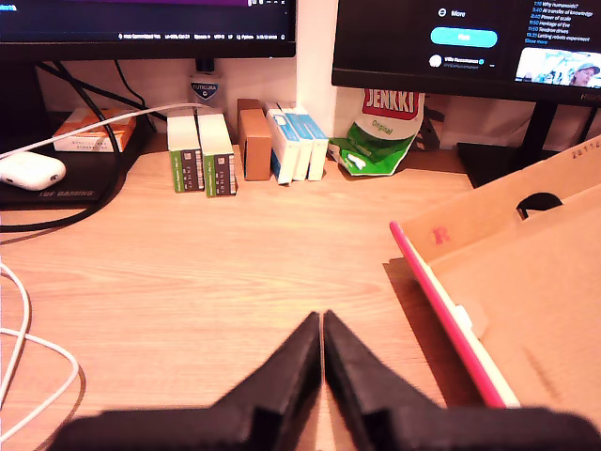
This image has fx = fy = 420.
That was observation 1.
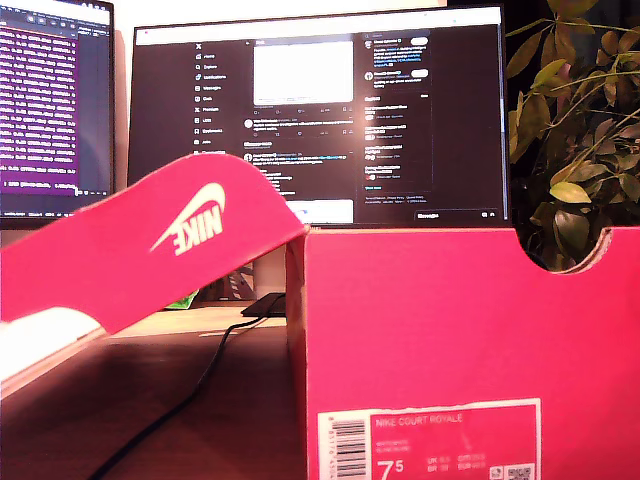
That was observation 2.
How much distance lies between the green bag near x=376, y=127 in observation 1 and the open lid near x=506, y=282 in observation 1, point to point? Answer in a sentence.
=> Measured in 3D, the distance from the green bag near x=376, y=127 in observation 1 to the open lid near x=506, y=282 in observation 1 is 0.298 meters.
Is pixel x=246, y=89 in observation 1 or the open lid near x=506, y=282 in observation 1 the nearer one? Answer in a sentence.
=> In the comparison between pixel x=246, y=89 in observation 1 and the open lid near x=506, y=282 in observation 1, the closer to the camera is the open lid near x=506, y=282 in observation 1.
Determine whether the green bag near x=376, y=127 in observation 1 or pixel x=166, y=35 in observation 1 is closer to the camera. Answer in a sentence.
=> Of the two, the green bag near x=376, y=127 in observation 1 and pixel x=166, y=35 in observation 1, the one nearest the camera is pixel x=166, y=35 in observation 1.
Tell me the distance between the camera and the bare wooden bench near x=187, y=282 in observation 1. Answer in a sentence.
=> The bare wooden bench near x=187, y=282 in observation 1 appears at a camera distance of 0.337 meters.
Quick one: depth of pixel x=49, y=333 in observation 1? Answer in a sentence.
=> The distance between the lens and pixel x=49, y=333 in observation 1 is 0.285 meters.
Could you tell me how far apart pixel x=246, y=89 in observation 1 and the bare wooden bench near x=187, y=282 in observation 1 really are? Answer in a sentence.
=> The straight-line distance between pixel x=246, y=89 in observation 1 and the bare wooden bench near x=187, y=282 in observation 1 is 0.309 meters.
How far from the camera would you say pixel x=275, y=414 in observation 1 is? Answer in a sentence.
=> The distance between the lens and pixel x=275, y=414 in observation 1 is 0.071 meters.
